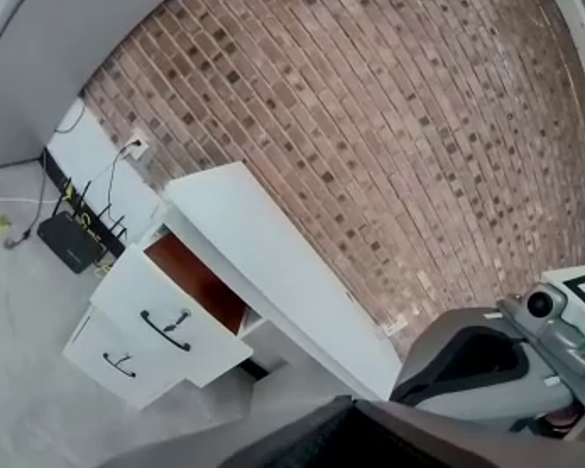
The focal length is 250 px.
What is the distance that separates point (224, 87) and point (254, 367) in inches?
55.60

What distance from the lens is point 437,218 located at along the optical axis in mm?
1114

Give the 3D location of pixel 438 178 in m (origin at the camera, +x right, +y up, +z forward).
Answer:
(0.659, 0.280, 1.057)

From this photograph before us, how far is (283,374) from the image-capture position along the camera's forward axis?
124.2 centimetres

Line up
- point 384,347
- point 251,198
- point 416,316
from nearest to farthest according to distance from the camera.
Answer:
point 251,198, point 384,347, point 416,316

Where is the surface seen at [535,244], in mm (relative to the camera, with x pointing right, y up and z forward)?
(1421, -4, 1100)

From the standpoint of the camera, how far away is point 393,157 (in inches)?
41.47

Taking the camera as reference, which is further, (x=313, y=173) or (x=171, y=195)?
(x=313, y=173)

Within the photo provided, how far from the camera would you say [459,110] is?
96.0 cm

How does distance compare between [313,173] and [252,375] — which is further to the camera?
[252,375]

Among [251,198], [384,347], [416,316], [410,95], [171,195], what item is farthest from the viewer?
[416,316]

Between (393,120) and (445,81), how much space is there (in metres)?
0.309

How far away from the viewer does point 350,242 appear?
1.181 meters

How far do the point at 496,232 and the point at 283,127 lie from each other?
119.4 centimetres

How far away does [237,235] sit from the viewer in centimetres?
57.8

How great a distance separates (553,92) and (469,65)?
1.818 feet

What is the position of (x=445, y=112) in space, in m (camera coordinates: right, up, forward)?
(0.643, 0.569, 0.971)

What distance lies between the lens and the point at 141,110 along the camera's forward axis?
1.063 m

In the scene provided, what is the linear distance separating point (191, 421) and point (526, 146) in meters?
2.046

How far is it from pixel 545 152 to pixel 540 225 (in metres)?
0.427

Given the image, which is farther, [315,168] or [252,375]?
[252,375]

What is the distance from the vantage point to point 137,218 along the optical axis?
1.154m

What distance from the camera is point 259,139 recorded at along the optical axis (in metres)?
1.078
